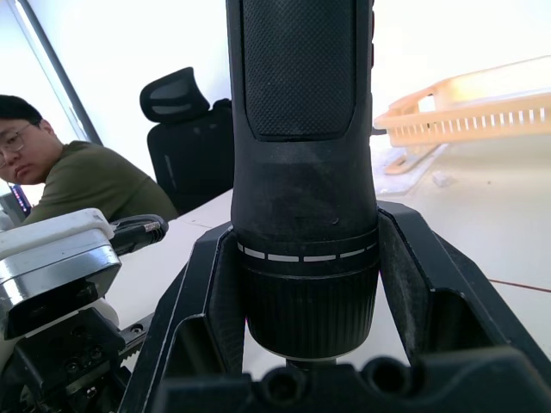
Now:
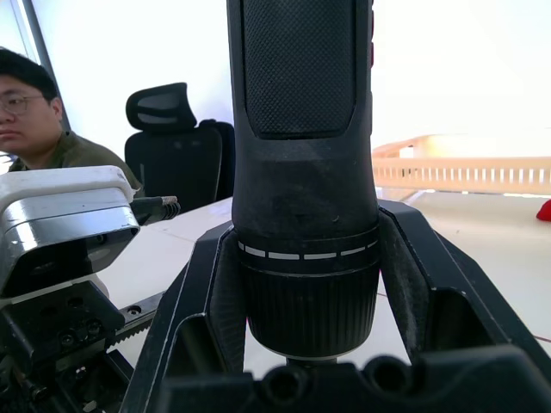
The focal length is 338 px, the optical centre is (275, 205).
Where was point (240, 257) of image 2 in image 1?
on the gripper
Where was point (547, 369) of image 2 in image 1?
on the gripper
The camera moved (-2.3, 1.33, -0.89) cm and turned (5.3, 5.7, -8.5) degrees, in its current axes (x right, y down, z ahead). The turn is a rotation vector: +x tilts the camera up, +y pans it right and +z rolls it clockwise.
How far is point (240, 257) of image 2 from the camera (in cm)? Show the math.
In image 1: it moves with the camera, so can't triangulate
Depth by eye ≈ 8.5 cm
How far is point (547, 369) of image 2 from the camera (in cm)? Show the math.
In image 1: it moves with the camera, so can't triangulate
Depth by eye ≈ 5.0 cm
